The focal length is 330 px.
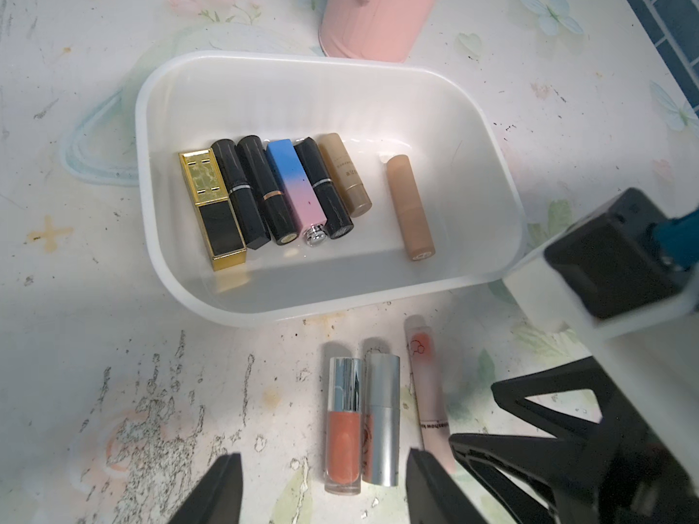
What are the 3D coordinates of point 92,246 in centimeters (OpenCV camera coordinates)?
(-16.8, -1.0, 19.9)

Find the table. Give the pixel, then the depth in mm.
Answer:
[20, 314], 175 mm

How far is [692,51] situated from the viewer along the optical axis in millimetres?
575

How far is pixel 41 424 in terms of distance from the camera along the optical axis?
0.163 metres

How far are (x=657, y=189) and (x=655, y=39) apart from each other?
339 millimetres

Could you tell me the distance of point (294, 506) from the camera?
0.633ft

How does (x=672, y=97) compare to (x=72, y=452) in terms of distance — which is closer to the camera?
(x=72, y=452)

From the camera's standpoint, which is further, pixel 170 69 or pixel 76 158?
pixel 76 158

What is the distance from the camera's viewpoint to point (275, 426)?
0.668ft

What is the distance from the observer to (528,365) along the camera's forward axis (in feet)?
0.937

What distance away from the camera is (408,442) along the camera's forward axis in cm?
23.0

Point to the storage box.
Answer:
[322,300]

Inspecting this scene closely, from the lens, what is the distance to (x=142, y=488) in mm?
170

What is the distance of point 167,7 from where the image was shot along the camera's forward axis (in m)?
0.281

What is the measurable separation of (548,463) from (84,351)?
25.0 cm

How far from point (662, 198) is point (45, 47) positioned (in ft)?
2.160

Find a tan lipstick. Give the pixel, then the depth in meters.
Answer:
[408, 208], 0.279 meters

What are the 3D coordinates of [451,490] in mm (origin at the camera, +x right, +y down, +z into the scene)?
(23, 49, 75)

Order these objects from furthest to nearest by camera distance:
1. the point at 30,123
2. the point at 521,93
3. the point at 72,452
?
the point at 521,93 > the point at 30,123 > the point at 72,452

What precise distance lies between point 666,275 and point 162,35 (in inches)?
13.95
